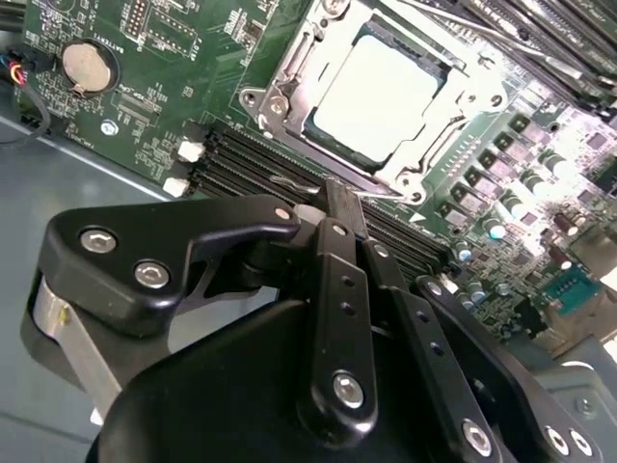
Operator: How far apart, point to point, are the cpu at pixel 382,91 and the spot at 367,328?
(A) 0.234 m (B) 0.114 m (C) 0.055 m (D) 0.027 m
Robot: B
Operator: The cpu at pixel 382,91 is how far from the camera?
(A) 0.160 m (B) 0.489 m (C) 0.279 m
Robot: A
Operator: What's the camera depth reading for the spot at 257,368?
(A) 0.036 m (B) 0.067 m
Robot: B
